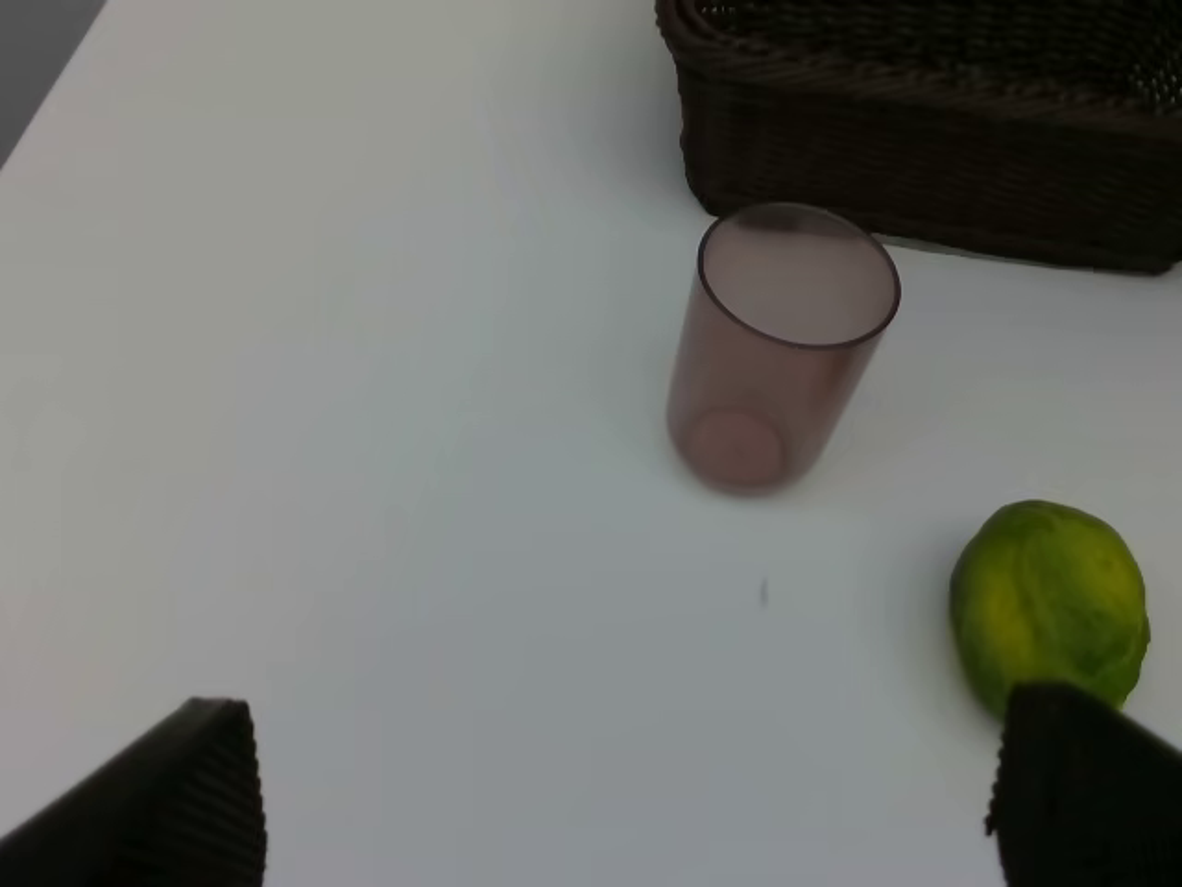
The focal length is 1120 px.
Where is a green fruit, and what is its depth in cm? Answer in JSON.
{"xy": [1048, 586], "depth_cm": 36.2}
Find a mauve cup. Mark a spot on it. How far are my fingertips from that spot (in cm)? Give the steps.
Where the fingertips would meet: at (632, 724), depth ≈ 12.4 cm
Mauve cup: at (795, 300), depth ≈ 40.5 cm
Forward = object depth - fingertip depth = 40.5 - 12.4 = 28.1 cm
Right of the fingertips ≈ 6.7 cm
Down from the fingertips ≈ -8.5 cm
Straight-line distance = √(forward² + right² + down²) = √(28.1² + 6.7² + (-8.5)²) = 30.1 cm
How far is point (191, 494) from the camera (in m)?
0.410
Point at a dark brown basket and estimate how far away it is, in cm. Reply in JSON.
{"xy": [1007, 128], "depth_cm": 45.8}
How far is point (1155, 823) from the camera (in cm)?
9.3
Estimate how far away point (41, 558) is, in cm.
38.8
